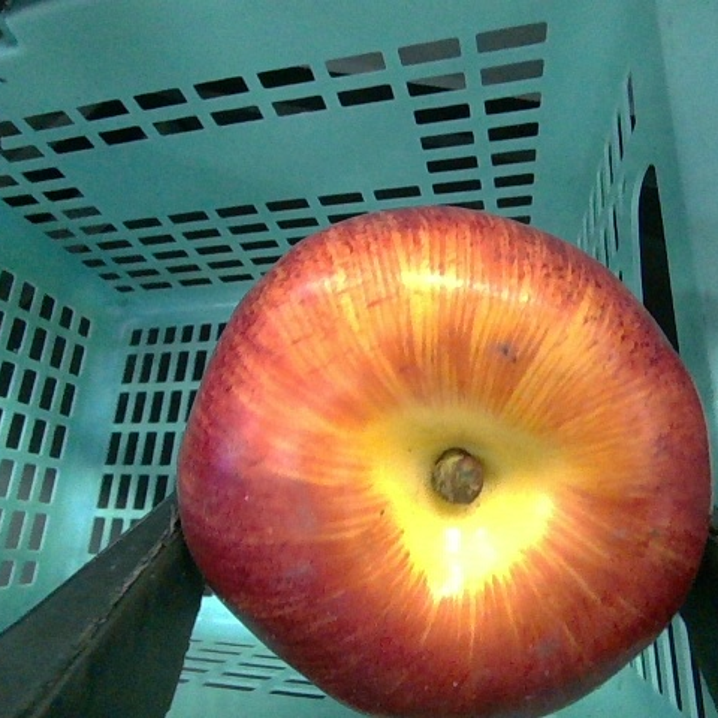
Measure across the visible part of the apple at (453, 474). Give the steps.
True span ≈ 6.8 cm
Edge pixels: (259, 281), (633, 654)
Span in the image = √((633 - 259)² + (654 - 281)²) = 528 px
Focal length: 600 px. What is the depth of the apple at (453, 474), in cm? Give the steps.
Depth = focal length × true span / span in the image = 600 × 6.8 / 528 = 7.7 cm
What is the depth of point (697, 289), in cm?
13.2
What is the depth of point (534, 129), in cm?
25.7
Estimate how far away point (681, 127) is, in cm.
15.0
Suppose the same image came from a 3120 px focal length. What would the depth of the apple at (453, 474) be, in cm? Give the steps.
Depth = focal length × true span / span in the image = 3120 × 6.8 / 528 = 40.2 cm
